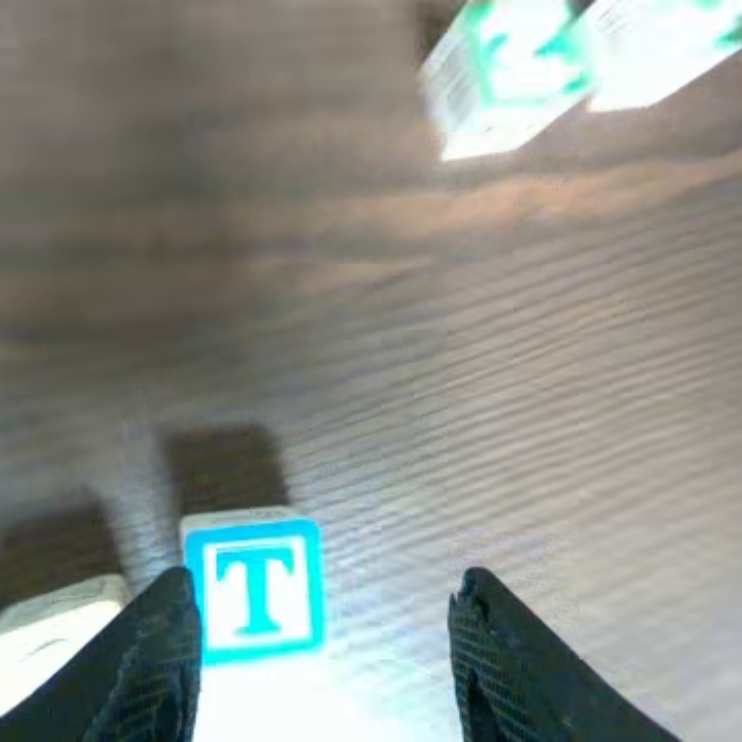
### Listing them right to left as the camera sees them, which should I name first, the cube at (506, 71) or the block at (52, 625)?
The cube.

### To separate the cube at (506, 71) from the block at (52, 625) by inserting the gripper between them, on which side of the cube at (506, 71) does it enter in the image, right or left?
Left.

